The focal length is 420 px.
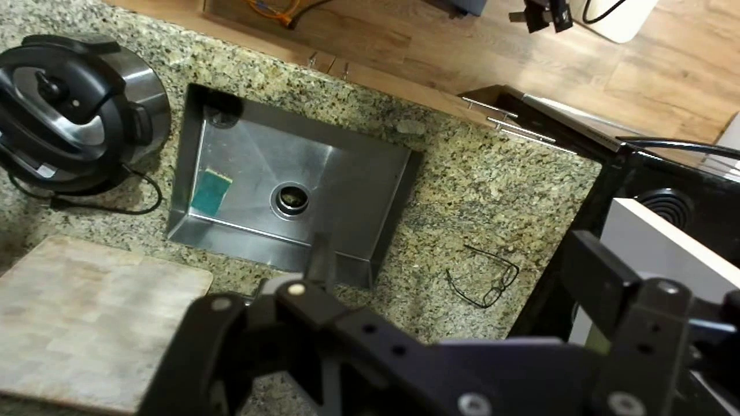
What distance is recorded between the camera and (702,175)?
35.77 inches

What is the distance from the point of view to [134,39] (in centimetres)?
82.2

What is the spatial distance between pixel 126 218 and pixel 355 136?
56.2cm

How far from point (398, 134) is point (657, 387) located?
862mm

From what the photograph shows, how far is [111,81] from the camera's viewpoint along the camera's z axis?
66.2 cm

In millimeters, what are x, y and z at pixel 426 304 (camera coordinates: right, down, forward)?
(138, 248, 1092)

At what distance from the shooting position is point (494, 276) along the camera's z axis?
41.87 inches

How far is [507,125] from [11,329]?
1.095 metres

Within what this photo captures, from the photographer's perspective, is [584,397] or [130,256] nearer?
[584,397]

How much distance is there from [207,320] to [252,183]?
3.447ft

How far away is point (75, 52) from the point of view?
2.105ft

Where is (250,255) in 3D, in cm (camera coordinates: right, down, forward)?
(-30.5, 11.7, 105.8)

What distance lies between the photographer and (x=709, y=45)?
168.8 cm

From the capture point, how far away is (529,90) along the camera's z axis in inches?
68.15

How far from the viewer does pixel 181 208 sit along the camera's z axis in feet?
3.491

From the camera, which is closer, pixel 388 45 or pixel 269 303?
pixel 269 303

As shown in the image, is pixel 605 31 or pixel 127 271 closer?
pixel 127 271
